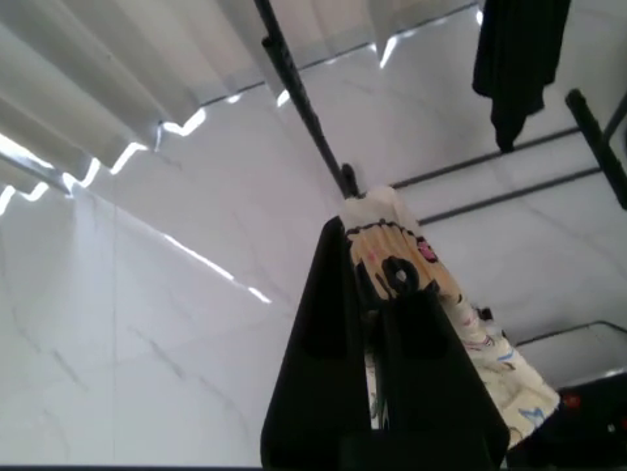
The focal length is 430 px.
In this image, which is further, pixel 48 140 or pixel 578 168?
pixel 48 140

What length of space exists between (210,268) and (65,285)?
57.6cm

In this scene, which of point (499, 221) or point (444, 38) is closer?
point (499, 221)

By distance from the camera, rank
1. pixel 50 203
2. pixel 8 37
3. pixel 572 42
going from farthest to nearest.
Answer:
pixel 50 203
pixel 572 42
pixel 8 37

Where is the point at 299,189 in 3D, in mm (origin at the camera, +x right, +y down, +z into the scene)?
(-44, -156, 1434)

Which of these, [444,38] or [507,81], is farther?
[444,38]

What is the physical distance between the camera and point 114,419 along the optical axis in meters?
1.296

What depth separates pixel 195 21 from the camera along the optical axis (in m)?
1.337

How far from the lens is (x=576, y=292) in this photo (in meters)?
1.094

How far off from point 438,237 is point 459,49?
708mm

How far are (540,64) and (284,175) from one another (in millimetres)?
902

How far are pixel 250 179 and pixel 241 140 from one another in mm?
176

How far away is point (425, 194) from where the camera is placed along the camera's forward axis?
4.293 ft

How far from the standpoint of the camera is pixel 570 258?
1.126 metres

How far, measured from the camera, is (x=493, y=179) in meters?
1.263

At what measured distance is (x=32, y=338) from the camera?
1.492 metres

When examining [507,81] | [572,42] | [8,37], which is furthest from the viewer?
[572,42]

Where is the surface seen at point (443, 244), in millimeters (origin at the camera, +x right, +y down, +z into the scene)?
(383, 26, 1233)

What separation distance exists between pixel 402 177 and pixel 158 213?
34.52 inches

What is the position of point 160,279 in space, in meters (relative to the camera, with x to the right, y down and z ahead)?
(-0.519, 0.150, 1.444)

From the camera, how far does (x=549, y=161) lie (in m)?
1.237

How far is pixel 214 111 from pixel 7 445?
1336 mm

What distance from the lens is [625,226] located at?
43.82 inches
